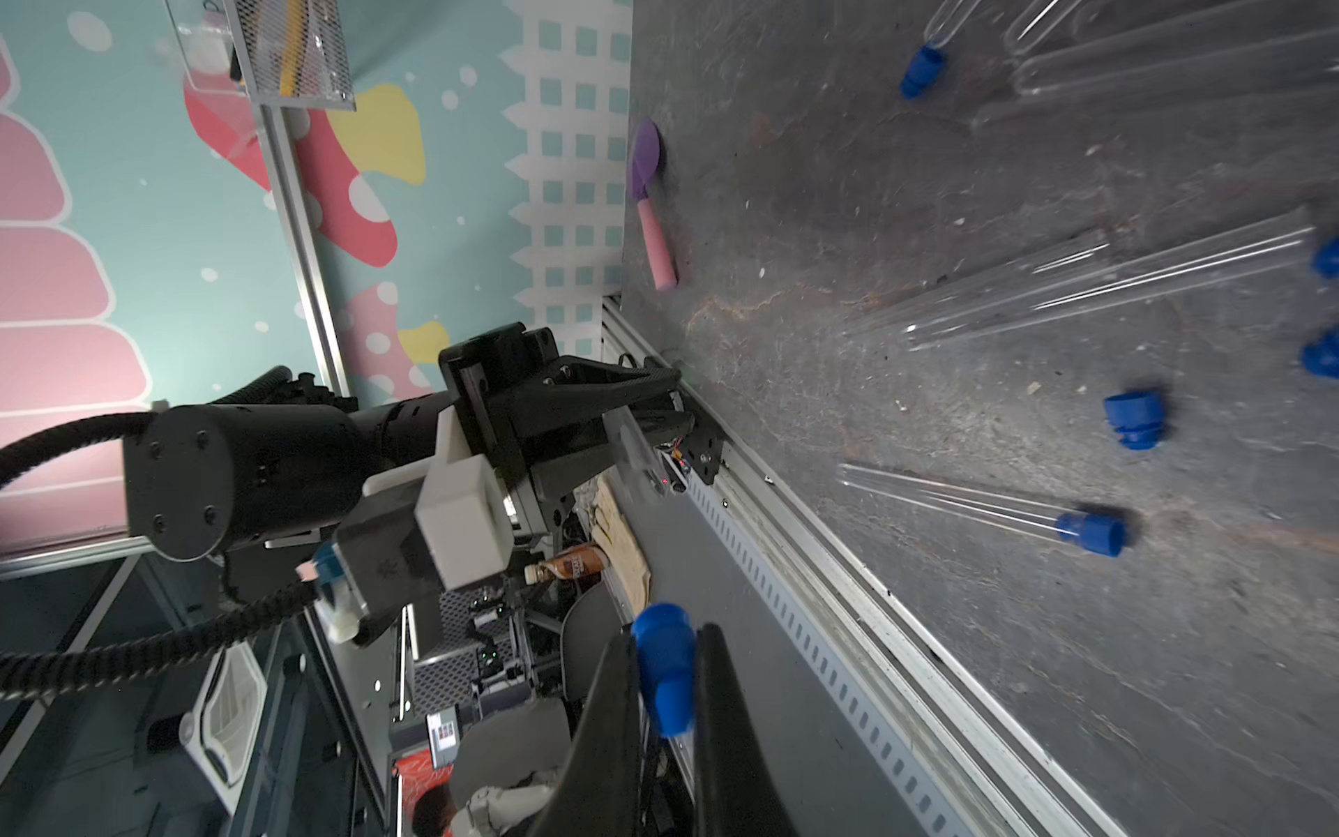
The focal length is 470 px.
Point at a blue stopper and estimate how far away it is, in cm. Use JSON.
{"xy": [662, 675], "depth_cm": 8.3}
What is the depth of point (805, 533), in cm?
40.2
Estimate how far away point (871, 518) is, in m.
0.333
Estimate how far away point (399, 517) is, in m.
0.147
